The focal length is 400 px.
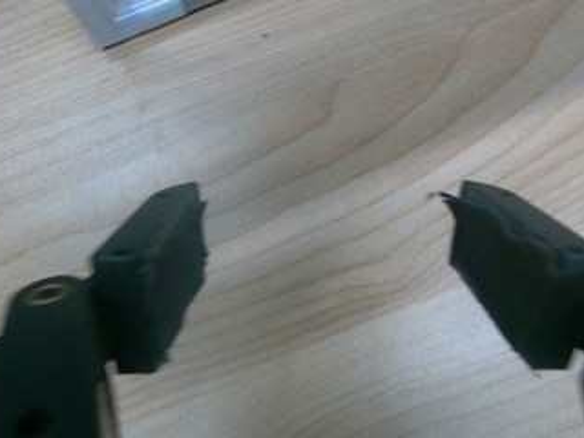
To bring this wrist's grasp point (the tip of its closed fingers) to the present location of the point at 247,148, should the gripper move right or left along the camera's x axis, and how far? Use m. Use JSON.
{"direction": "left", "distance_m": 0.024}

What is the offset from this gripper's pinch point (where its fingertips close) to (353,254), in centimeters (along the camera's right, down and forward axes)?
(1.4, 1.7, 3.1)

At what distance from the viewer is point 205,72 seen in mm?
149

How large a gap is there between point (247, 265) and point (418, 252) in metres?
0.060

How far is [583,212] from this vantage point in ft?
0.453

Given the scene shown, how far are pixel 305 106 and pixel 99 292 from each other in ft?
0.329

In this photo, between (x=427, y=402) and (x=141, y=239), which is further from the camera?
(x=427, y=402)

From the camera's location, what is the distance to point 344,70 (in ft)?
0.484

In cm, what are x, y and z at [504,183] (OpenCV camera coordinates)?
(7.7, -1.3, 14.0)

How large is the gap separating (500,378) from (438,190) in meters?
0.068

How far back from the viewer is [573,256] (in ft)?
0.222

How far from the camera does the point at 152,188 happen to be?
144 millimetres

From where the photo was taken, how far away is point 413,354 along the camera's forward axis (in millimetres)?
133

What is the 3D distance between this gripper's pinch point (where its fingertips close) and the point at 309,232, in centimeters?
3.4

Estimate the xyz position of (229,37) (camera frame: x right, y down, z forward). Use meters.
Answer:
(-0.024, -0.069, 0.151)

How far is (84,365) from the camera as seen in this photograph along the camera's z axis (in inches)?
2.18

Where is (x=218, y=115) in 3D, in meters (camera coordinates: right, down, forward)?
(-0.027, -0.038, 0.147)

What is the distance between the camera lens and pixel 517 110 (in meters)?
0.144

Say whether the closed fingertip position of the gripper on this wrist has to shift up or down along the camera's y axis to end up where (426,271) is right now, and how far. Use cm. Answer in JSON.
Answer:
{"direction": "down", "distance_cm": 2.3}

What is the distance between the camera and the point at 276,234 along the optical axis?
0.140 m

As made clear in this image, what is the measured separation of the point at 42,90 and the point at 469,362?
0.599 ft

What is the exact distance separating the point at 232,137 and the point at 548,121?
4.59 inches

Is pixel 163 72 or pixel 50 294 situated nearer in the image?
pixel 50 294

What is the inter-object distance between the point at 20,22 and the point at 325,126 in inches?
4.86

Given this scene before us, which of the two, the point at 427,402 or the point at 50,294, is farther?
the point at 427,402
